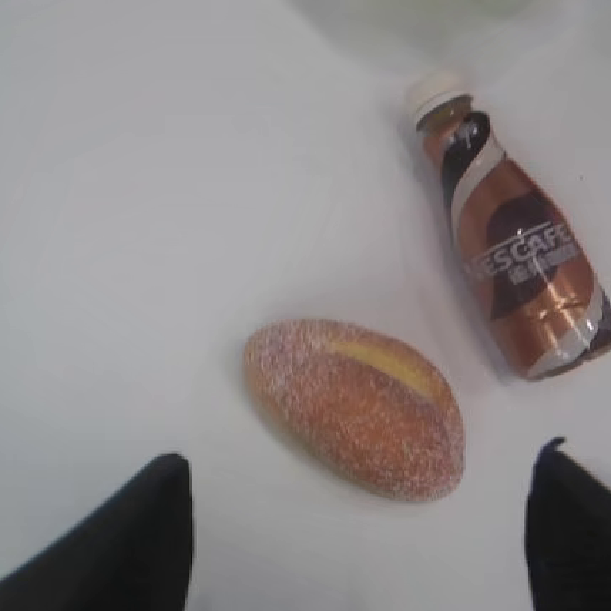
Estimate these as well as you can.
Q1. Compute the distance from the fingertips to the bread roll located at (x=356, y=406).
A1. ~16.1 centimetres

